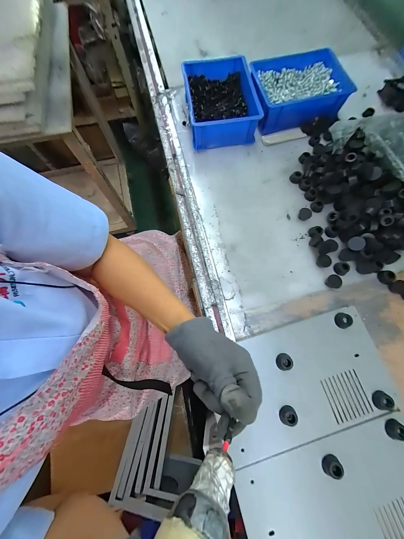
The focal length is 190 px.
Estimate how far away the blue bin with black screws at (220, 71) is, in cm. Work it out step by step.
Endpoints: (218, 58), (230, 146)
Physical span ≈ 20.3 cm
Span in pixels = √((230 − 218)² + (146 − 58)²) = 89 px
Depth = focal length × physical span / span in pixels = 190 × 20.3 / 89 = 43.3 cm
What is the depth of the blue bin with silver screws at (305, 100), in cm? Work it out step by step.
Endpoints: (258, 99), (353, 82)
Physical span ≈ 22.3 cm
Span in pixels = √((353 − 258)² + (99 − 82)²) = 97 px
Depth = focal length × physical span / span in pixels = 190 × 22.3 / 97 = 43.7 cm
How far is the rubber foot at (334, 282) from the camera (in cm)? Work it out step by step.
Endpoints: (324, 281), (342, 281)
Physical span ≈ 3.1 cm
Span in pixels = 342 − 324 = 18 px
Depth = focal length × physical span / span in pixels = 190 × 3.1 / 18 = 32.7 cm
